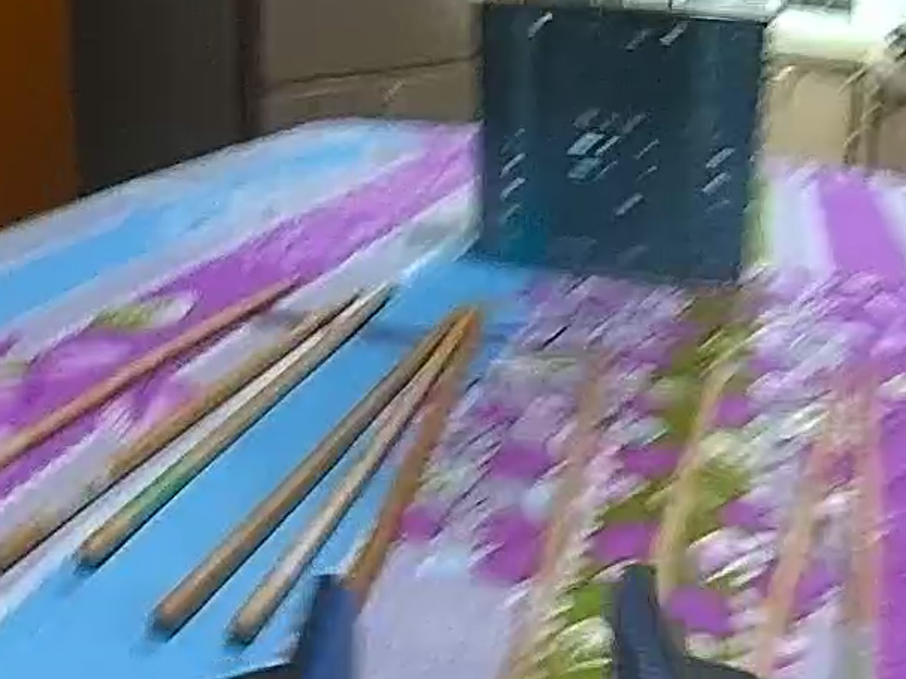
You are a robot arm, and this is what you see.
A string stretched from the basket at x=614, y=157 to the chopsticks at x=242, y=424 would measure 0.226 metres.
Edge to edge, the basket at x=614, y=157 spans 0.138 metres.
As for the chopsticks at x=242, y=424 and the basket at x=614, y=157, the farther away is the basket.
